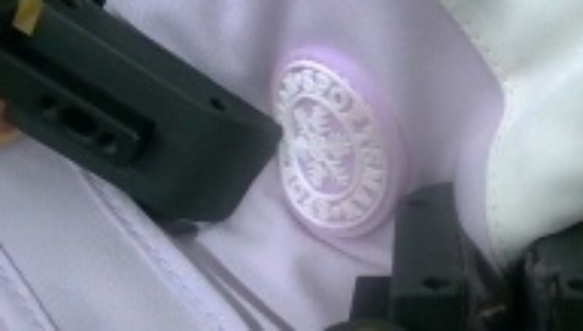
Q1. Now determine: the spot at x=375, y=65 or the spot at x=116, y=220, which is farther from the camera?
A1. spot at x=116, y=220

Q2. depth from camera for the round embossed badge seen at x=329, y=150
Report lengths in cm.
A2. 9.8

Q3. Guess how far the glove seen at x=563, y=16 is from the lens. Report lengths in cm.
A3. 8.0

